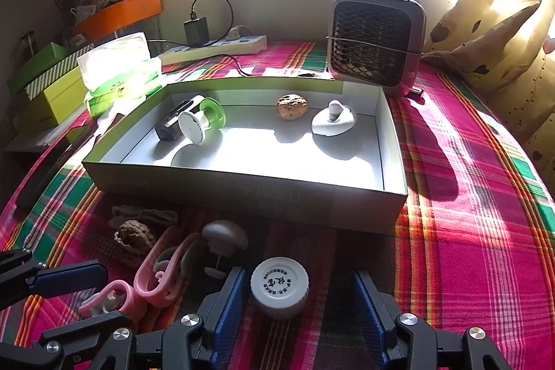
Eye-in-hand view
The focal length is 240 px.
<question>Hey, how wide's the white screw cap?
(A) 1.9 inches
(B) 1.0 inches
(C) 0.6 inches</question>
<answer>(B) 1.0 inches</answer>
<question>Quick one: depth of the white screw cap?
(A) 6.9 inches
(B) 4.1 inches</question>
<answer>(B) 4.1 inches</answer>
